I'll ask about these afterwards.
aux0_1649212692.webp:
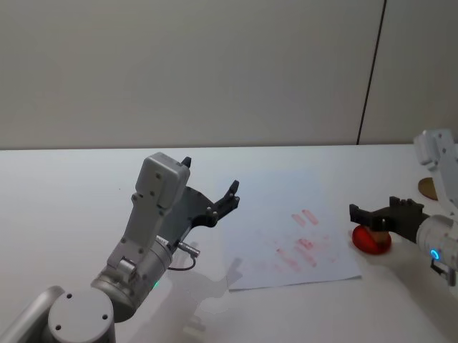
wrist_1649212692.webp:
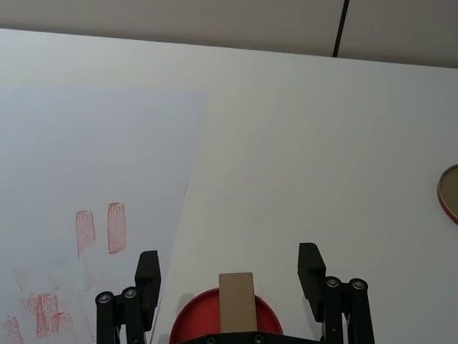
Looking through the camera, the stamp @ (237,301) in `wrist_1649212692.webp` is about 21 cm away.
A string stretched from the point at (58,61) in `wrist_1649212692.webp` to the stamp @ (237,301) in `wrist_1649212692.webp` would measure 34 cm.
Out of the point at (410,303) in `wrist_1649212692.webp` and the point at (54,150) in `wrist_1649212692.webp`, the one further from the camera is the point at (54,150) in `wrist_1649212692.webp`.
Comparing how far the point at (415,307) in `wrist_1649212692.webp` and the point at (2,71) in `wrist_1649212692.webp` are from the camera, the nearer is the point at (415,307) in `wrist_1649212692.webp`.
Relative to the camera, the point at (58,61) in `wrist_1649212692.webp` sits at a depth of 40 cm.
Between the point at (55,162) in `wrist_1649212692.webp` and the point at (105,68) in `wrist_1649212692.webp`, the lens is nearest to the point at (55,162) in `wrist_1649212692.webp`.
